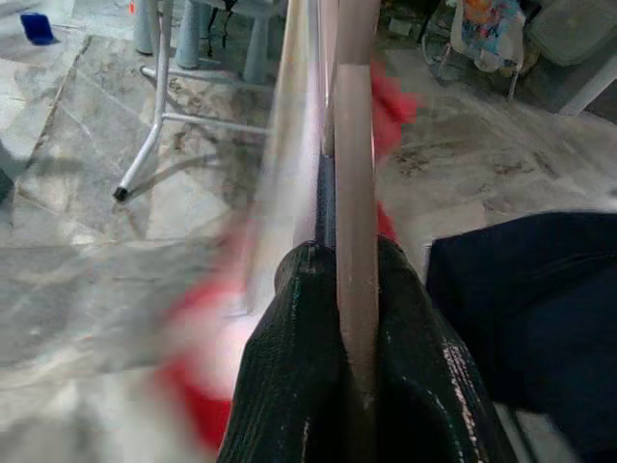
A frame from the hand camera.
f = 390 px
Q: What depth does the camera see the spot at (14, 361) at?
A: 730 mm
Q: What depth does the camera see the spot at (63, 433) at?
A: 685 mm
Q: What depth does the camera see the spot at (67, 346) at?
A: 766 mm
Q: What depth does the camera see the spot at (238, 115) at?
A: 1299 mm
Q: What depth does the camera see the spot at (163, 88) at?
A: 975 mm
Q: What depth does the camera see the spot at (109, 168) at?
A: 1024 mm
